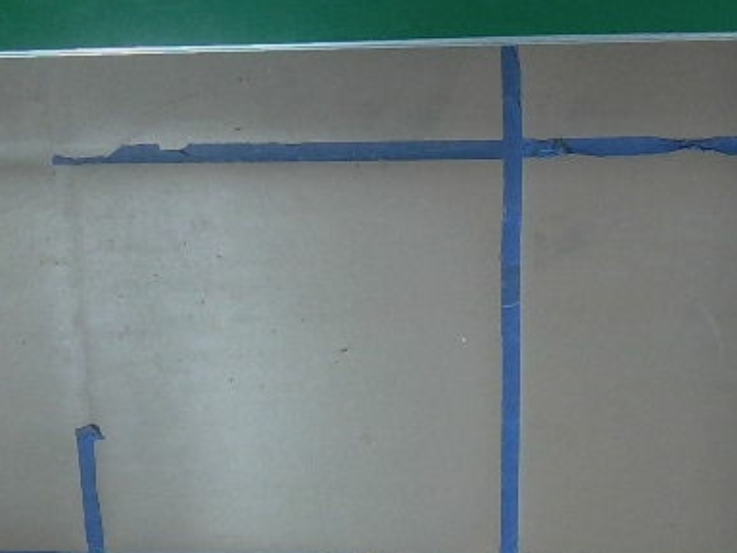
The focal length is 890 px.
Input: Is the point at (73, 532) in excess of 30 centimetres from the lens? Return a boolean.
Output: true
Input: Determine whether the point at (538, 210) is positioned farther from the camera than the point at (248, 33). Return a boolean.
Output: true
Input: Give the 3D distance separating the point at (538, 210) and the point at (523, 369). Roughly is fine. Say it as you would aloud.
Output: nine centimetres
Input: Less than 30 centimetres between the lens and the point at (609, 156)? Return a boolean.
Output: false
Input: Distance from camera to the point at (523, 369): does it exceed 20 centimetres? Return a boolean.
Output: true
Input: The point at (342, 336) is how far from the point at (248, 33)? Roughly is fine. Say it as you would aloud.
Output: eighteen centimetres
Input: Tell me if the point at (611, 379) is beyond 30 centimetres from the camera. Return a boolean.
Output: true
